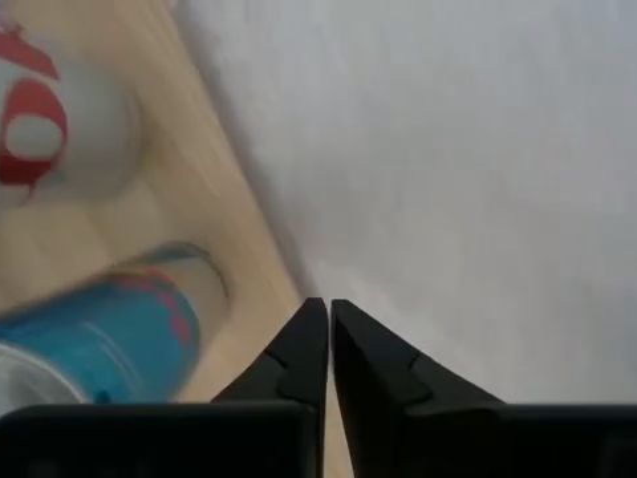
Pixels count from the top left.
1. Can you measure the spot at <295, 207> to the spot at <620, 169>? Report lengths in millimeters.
185 millimeters
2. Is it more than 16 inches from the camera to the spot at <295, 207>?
no
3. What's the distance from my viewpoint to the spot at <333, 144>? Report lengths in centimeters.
25.7 centimeters
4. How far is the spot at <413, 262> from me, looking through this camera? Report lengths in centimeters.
26.5 centimeters
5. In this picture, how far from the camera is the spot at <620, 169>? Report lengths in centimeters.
25.1 centimeters
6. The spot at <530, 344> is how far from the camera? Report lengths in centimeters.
26.8 centimeters
